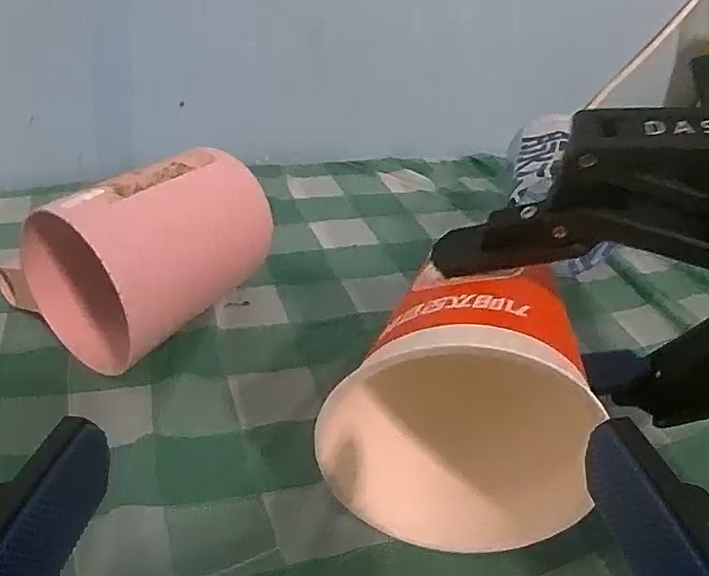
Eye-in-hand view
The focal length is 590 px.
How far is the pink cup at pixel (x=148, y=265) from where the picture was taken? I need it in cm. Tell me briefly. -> I'd say 20.4 cm.
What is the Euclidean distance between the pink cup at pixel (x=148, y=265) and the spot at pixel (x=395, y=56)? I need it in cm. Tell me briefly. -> ~26.7 cm
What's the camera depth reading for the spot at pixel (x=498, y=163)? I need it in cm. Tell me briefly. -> Looks like 45.6 cm.
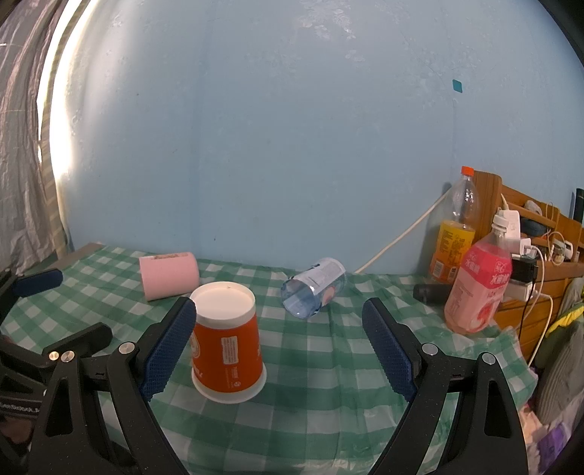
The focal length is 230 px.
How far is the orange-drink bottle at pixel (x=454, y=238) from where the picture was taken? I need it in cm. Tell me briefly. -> I'd say 38.1 cm.
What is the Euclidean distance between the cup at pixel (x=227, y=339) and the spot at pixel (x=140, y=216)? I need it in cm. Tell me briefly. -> ~44.8 cm
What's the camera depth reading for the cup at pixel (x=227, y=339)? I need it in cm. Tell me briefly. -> Looks like 17.0 cm.
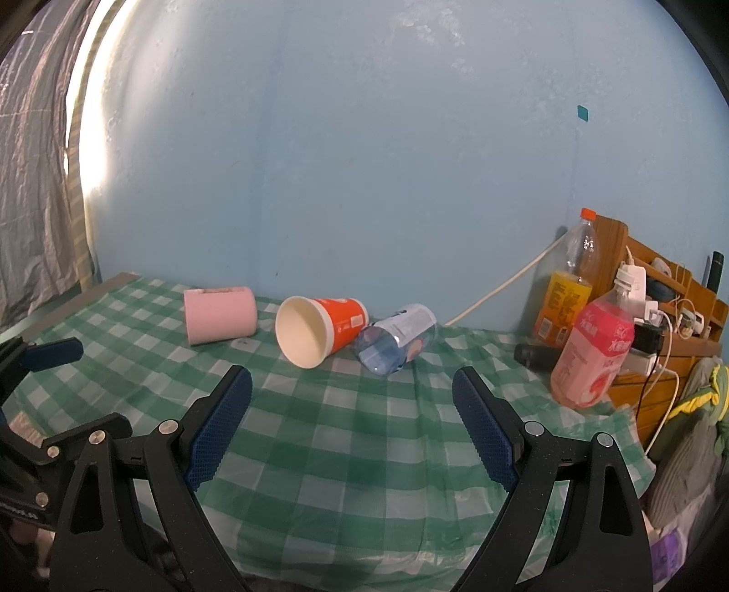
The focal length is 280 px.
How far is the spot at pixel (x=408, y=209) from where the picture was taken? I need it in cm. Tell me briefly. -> I'd say 42.4 cm.
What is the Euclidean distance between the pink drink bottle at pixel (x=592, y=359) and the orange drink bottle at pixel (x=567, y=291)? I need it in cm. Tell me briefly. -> ~15.1 cm
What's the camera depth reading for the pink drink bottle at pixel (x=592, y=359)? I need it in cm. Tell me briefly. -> Looks like 24.9 cm.
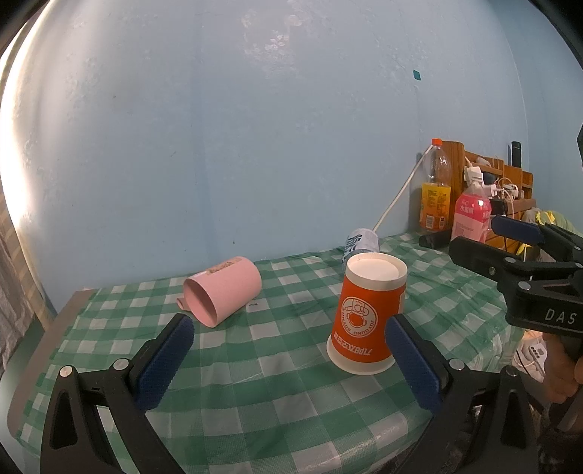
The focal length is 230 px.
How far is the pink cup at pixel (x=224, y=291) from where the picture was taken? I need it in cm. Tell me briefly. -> I'd say 27.1 cm.
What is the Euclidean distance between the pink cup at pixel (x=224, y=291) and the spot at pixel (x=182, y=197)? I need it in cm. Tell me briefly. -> ~22.0 cm
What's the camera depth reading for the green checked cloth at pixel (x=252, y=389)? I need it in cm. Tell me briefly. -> Looks like 18.8 cm.
